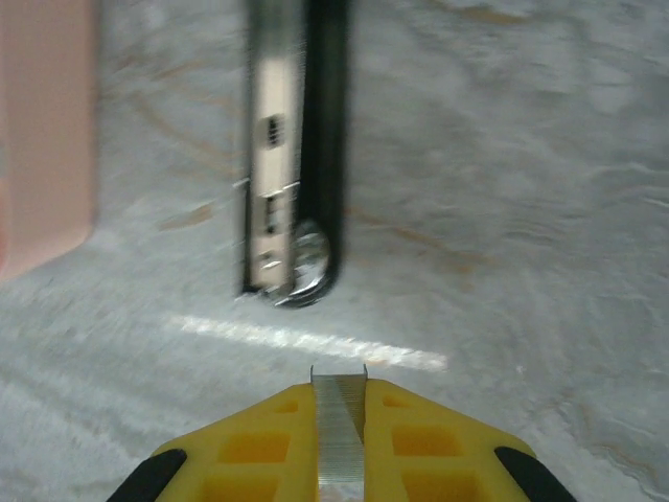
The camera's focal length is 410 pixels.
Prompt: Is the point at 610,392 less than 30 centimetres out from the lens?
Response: Yes

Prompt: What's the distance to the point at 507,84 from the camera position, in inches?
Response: Around 5.0 inches

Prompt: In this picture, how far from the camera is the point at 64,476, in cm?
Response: Around 20.0 centimetres

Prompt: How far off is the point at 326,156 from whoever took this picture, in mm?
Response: Around 138 millimetres

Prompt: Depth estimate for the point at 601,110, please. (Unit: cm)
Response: Around 12.4 centimetres

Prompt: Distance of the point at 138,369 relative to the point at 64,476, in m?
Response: Around 0.079 metres

